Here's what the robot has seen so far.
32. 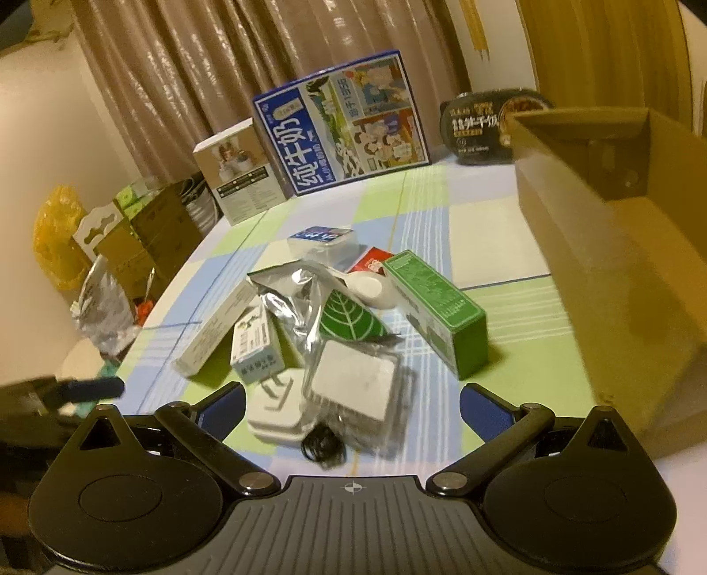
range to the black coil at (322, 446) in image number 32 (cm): 21.5
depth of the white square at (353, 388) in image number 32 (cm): 21.6
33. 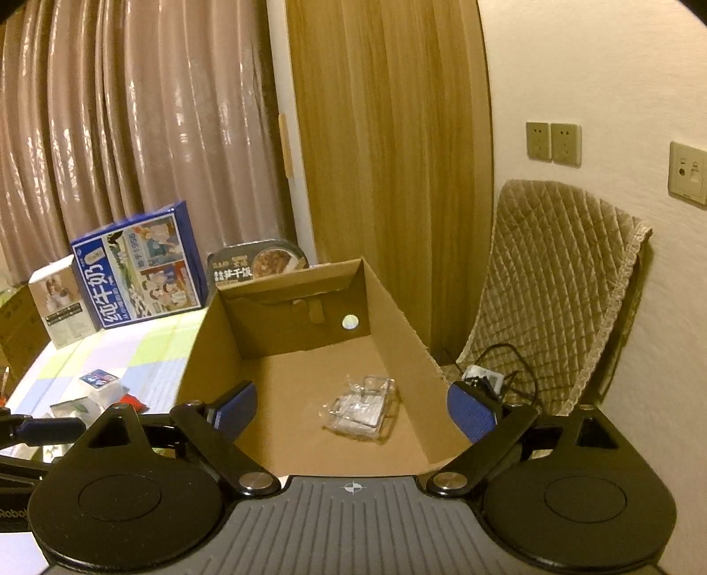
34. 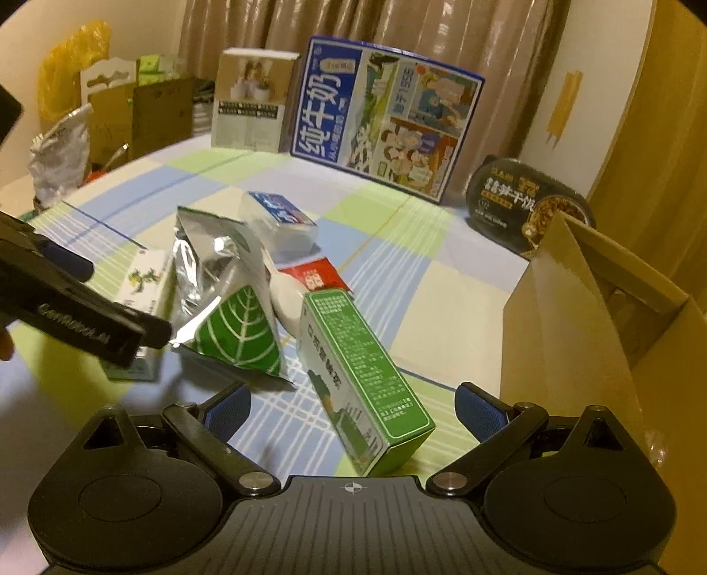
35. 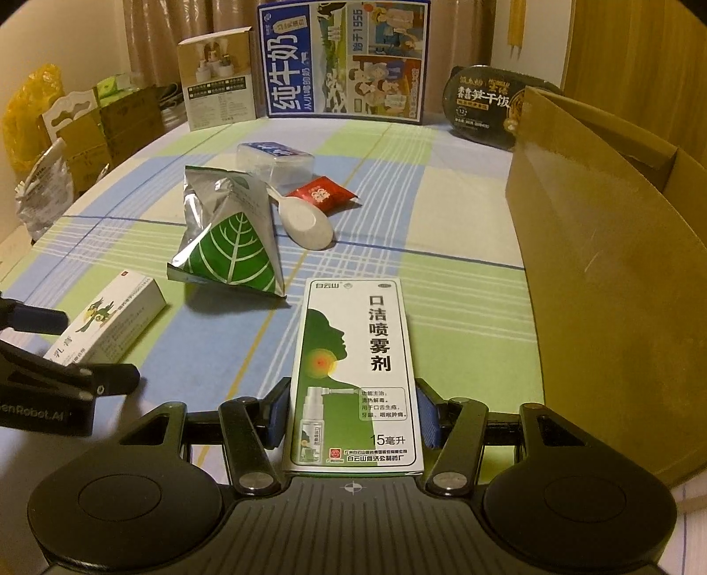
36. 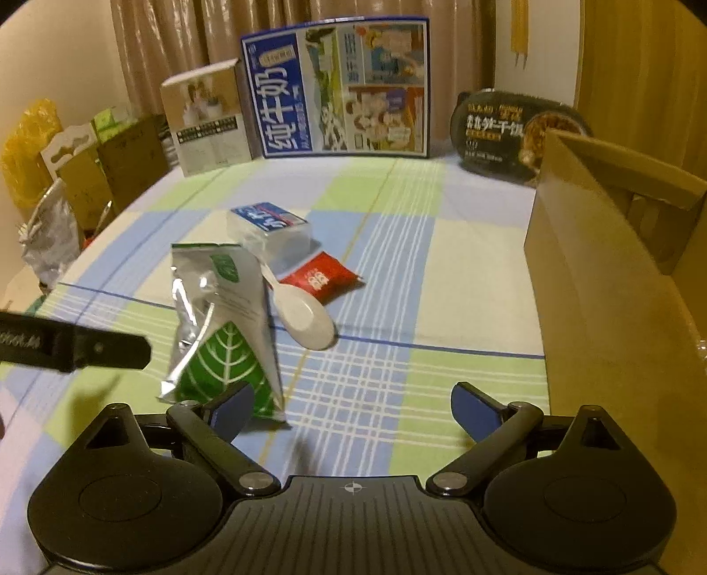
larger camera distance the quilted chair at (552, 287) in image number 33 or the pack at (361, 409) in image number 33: quilted chair
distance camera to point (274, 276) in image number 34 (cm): 26.7
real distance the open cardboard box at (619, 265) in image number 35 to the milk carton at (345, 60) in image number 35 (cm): 49.9
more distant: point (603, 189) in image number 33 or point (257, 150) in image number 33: point (257, 150) in image number 33
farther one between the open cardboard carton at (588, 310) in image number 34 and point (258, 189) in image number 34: point (258, 189) in image number 34
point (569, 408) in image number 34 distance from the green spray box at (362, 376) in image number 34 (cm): 10.9
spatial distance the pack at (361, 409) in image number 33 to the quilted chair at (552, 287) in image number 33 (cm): 48.0
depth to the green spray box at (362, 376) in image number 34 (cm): 16.9
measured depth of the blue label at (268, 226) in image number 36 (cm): 28.3
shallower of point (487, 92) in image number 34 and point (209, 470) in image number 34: point (209, 470) in image number 34
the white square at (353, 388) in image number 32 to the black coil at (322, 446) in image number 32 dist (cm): 4.8
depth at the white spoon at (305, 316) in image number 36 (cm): 23.7
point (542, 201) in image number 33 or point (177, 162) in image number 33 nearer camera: point (542, 201) in image number 33
